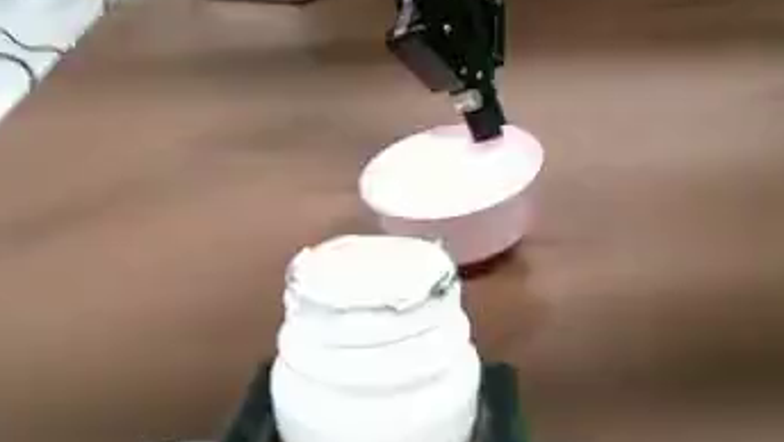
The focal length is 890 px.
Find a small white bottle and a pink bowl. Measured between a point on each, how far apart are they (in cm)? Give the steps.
Small white bottle: pixel (377, 367), depth ≈ 12.3 cm
Pink bowl: pixel (447, 187), depth ≈ 58.5 cm
Gap in the image plane ≈ 2.0 cm
Depth gap = 58.5 − 12.3 = 46.2 cm
Straight-line distance = √(gap in the image plane² + depth gap²) = √(2.0² + 46.2²) = 46.2 cm
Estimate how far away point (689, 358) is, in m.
0.485
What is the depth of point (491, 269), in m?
0.575
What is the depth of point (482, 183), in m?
0.580
